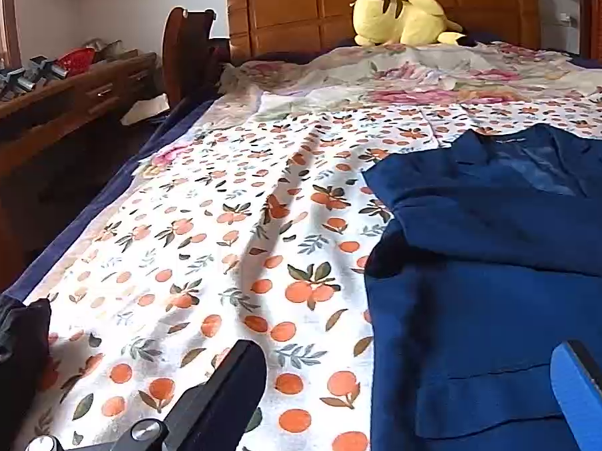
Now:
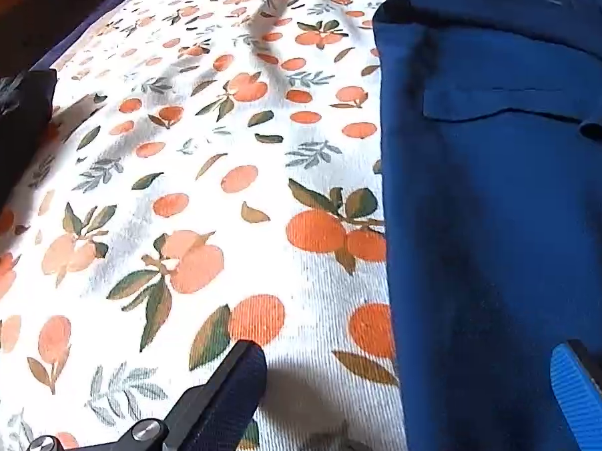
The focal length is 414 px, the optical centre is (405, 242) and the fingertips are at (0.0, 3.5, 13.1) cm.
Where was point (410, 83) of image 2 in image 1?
[401, 380]
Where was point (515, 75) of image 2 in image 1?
[518, 340]
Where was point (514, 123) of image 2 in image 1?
[512, 434]
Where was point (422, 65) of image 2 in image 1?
[416, 341]
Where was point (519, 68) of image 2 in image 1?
[523, 326]
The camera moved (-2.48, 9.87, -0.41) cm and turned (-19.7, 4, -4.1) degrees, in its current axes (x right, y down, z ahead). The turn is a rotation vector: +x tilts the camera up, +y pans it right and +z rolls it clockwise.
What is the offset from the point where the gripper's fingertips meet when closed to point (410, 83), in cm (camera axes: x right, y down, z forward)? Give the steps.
In image 1: (401, 380)
Lens distortion: too large to triangulate
Depth ≈ 24.9 cm
Right of the camera ≈ 0.3 cm
Down from the camera ≈ -10.2 cm
Offset = (right, down, depth) - fingertips = (0.3, -10.2, 24.9) - (0.0, 3.5, 13.1) = (0.3, -13.7, 11.8) cm
Between the fingers? no
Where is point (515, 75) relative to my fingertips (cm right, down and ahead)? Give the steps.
In image 1: (518, 340)
Lens distortion: too large to triangulate
Depth ≈ 27.5 cm
Right of the camera ≈ 8.0 cm
Down from the camera ≈ -12.2 cm
Offset = (right, down, depth) - fingertips = (8.0, -12.2, 27.5) - (0.0, 3.5, 13.1) = (8.0, -15.7, 14.4) cm
Between the fingers? no
